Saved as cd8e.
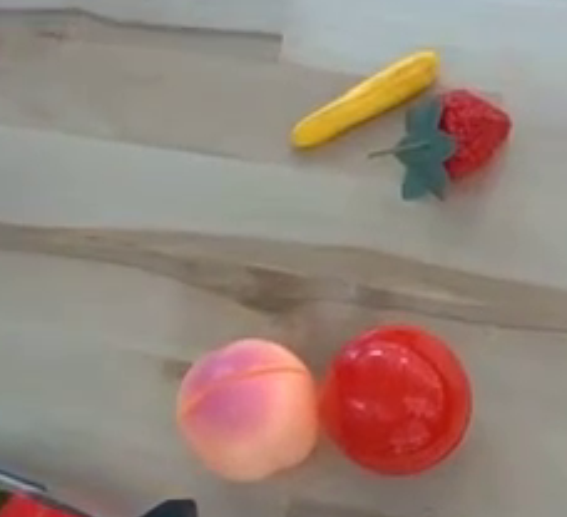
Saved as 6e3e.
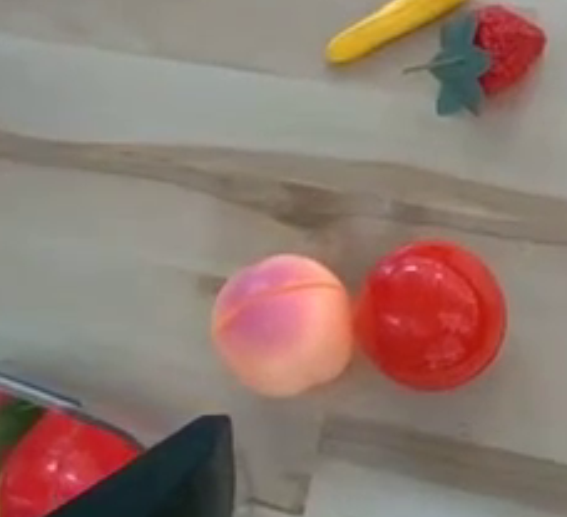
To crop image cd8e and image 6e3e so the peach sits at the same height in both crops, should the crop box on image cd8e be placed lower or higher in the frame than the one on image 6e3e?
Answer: lower
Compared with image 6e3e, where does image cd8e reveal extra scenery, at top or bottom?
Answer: top
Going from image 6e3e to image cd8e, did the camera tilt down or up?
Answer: up
